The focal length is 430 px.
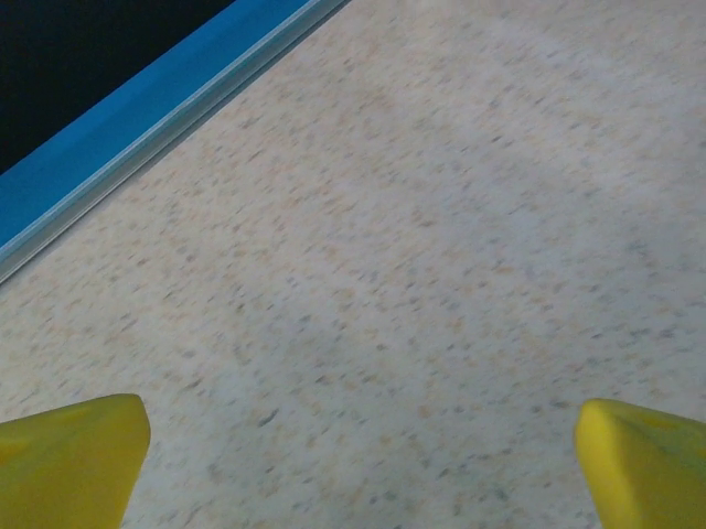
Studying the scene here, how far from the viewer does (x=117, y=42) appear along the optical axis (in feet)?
0.816

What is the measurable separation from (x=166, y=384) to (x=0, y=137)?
0.172 meters

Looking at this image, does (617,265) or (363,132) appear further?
(363,132)

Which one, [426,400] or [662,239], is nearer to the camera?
[426,400]

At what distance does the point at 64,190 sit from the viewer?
0.728 feet

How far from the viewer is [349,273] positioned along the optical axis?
18.5 centimetres

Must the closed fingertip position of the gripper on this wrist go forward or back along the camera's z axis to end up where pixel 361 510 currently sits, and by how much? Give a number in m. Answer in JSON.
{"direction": "forward", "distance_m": 0.050}

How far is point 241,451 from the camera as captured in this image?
0.153 metres

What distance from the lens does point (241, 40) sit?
0.905 ft

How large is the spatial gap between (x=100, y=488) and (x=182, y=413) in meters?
0.083

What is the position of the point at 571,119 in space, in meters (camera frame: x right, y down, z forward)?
(0.114, -0.075, 0.222)

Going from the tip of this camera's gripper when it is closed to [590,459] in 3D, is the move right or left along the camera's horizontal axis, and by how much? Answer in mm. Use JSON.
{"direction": "right", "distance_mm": 48}

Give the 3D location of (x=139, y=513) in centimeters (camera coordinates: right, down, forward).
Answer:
(-7.3, 8.5, 14.5)

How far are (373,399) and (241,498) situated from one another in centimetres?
5.7

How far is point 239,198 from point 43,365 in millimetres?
107

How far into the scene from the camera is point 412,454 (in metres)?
0.150

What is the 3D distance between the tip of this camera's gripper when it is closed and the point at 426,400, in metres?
0.073

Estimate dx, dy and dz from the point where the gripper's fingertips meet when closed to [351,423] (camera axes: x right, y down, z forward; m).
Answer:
(-0.002, 0.024, 0.063)

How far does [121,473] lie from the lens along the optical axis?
0.086m

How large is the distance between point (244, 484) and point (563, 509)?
4.23 inches

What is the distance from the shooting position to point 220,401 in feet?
0.531

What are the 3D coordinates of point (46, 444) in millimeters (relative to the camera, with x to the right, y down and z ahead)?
(-50, 30, 70)

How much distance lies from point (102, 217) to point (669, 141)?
28.2cm

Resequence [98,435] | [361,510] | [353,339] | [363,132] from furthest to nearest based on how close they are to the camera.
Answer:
[363,132]
[353,339]
[361,510]
[98,435]

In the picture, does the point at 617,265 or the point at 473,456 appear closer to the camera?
the point at 473,456

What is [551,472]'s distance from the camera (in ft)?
0.478

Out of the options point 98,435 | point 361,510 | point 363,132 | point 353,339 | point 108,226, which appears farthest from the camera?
point 363,132
